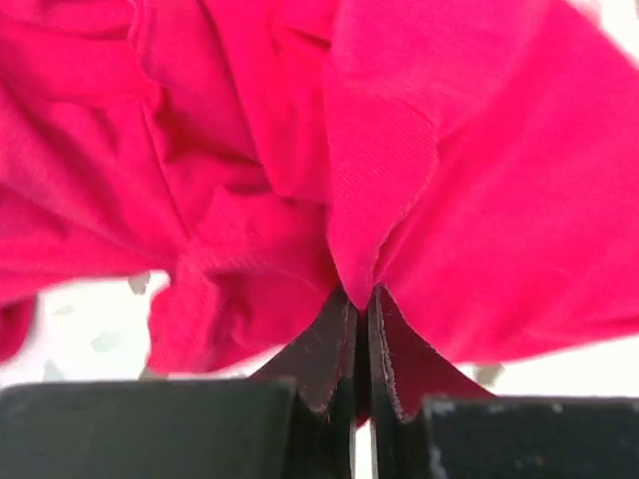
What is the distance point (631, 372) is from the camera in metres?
0.21

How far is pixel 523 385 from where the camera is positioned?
219 mm

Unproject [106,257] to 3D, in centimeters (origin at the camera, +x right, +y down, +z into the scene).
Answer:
(-7.3, 0.6, 18.2)

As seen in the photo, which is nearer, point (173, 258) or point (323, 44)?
point (323, 44)

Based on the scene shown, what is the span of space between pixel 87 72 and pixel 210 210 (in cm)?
5.9

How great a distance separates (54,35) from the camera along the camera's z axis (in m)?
0.17

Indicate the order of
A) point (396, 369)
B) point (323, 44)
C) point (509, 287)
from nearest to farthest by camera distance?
point (396, 369), point (323, 44), point (509, 287)

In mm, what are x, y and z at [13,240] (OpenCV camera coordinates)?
(-102, 0, 180)

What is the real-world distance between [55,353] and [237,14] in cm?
16.6

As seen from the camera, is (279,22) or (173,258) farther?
(173,258)

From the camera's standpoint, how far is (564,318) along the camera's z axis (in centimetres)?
17.8

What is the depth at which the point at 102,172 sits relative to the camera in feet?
0.55

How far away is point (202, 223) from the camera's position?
17.0cm

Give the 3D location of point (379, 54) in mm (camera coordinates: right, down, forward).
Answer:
(15, -48, 130)

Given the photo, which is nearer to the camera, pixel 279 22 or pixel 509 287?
pixel 279 22

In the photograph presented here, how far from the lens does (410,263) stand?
0.542 feet

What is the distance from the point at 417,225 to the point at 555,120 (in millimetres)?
57

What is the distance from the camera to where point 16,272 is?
0.612ft

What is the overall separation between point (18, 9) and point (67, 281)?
0.09 meters

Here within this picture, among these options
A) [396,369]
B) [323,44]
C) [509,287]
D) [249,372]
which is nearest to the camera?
[396,369]

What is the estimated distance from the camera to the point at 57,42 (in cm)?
16.9

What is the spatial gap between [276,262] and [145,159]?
0.05 m

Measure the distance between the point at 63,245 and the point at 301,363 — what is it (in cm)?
12.6
